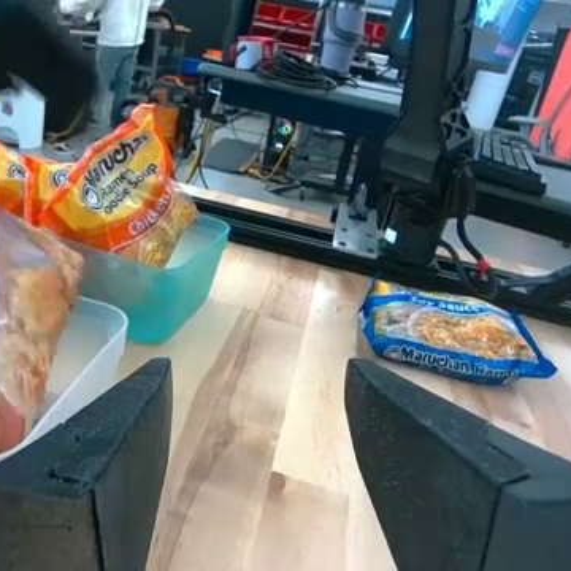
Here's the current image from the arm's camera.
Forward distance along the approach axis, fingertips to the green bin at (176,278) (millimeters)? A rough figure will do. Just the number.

240

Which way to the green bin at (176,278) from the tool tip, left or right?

left

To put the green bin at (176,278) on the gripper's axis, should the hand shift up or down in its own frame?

down

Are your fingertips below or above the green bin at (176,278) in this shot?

below

